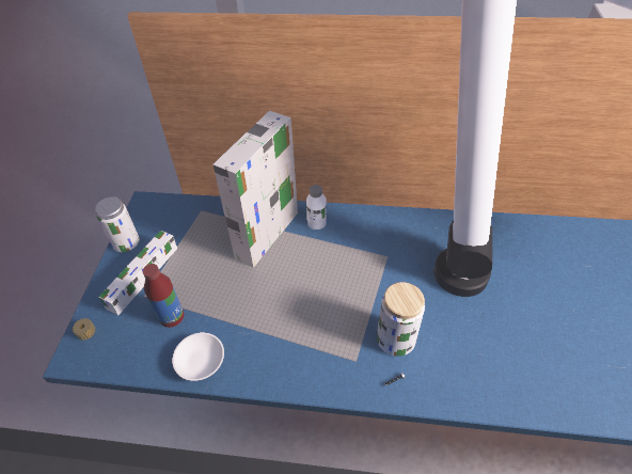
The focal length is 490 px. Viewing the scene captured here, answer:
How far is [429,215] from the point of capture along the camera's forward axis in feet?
4.03

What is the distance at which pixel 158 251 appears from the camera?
110.7cm

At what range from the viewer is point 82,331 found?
1007mm

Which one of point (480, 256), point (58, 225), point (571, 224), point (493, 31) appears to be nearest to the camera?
point (493, 31)

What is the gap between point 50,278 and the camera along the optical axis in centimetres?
214.1

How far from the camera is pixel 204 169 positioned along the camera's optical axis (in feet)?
5.25

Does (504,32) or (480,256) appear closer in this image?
(504,32)

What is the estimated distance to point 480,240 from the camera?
3.176 ft

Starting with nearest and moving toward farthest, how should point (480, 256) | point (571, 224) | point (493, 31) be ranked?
point (493, 31)
point (480, 256)
point (571, 224)

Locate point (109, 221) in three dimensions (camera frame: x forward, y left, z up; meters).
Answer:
(1.081, 0.462, 0.035)

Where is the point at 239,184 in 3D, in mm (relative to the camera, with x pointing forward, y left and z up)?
(934, 147, 102)

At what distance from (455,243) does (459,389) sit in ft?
0.91

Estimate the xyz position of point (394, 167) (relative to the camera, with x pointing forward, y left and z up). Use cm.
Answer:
(151.2, -24.1, 21.6)

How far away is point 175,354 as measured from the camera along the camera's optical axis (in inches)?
38.15

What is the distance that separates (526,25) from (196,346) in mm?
1034

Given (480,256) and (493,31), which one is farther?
(480,256)

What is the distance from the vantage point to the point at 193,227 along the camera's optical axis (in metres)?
1.22

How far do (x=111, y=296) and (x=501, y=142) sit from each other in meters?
1.10

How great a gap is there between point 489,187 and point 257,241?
1.648 ft

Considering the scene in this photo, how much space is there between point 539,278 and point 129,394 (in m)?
1.45

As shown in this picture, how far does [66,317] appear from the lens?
201.0 cm

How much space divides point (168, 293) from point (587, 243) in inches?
37.27
